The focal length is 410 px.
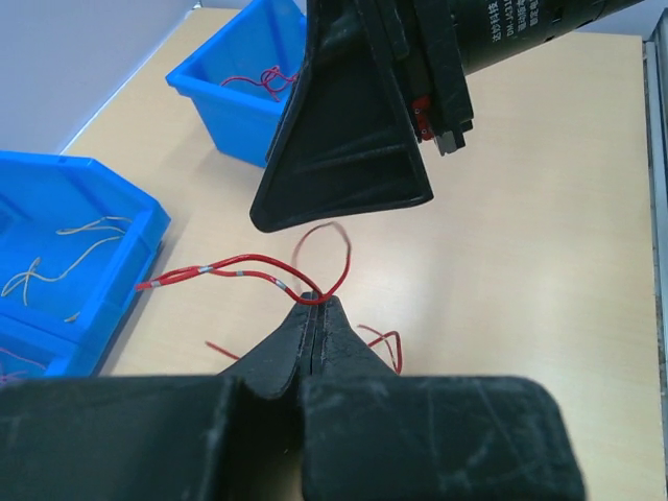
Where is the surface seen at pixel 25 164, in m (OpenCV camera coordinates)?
(-0.293, -0.087, 0.380)

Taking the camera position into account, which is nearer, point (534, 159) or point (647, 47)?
point (534, 159)

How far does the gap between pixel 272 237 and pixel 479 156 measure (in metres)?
0.251

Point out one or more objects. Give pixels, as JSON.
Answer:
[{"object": "red cable", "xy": [238, 273]}]

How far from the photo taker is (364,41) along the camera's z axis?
0.408ft

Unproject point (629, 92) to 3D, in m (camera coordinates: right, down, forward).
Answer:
(0.355, -0.199, 0.490)

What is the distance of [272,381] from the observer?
0.235 feet

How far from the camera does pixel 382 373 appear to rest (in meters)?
0.076

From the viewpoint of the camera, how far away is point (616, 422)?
307mm

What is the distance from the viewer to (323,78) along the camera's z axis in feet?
0.451

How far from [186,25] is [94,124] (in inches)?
10.14

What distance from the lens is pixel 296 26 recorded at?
55.4cm

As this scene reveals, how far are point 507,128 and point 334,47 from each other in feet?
1.371

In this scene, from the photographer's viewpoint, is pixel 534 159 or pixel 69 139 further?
pixel 69 139

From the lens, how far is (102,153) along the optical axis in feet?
1.782

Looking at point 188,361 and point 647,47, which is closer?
point 188,361

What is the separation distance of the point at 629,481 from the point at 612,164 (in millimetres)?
312

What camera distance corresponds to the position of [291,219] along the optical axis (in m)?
0.177
